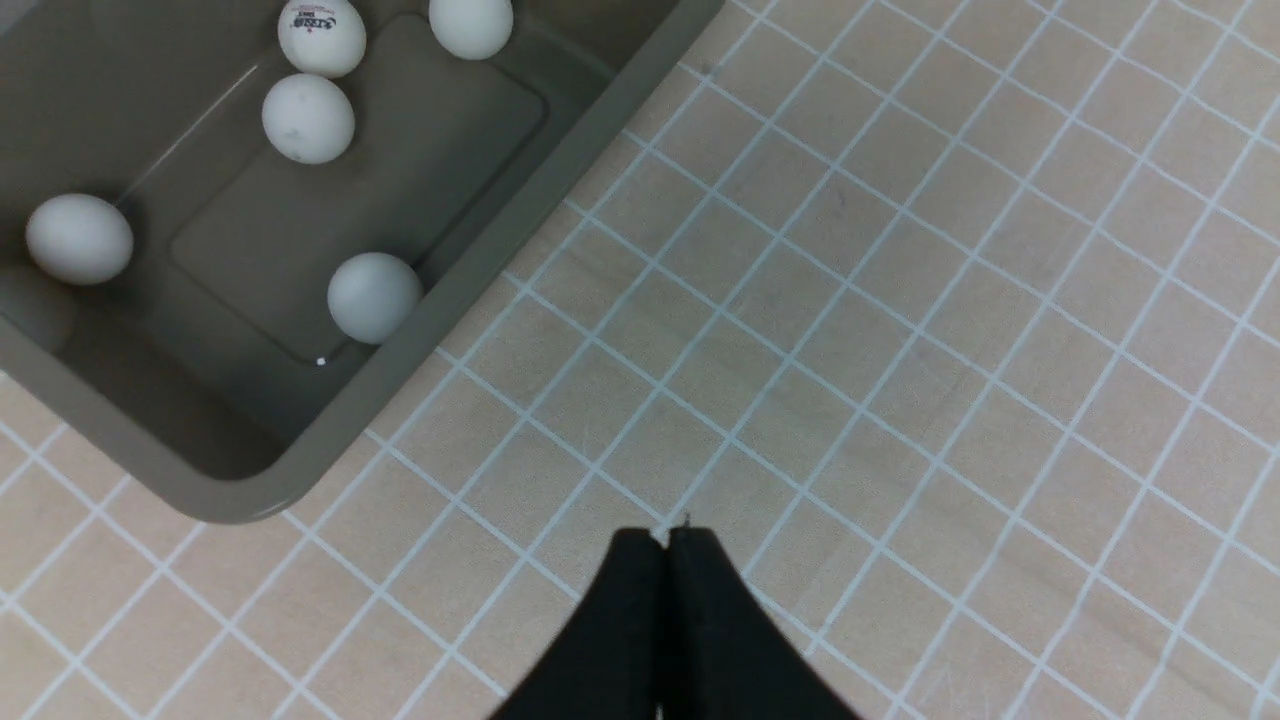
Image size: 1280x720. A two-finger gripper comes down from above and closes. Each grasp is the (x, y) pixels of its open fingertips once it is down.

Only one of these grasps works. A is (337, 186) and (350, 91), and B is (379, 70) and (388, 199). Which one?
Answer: A

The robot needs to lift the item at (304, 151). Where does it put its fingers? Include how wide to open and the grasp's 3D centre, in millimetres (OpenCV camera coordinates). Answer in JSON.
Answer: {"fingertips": [[260, 145], [374, 128]], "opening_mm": 54, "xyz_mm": [-156, -112, 433]}

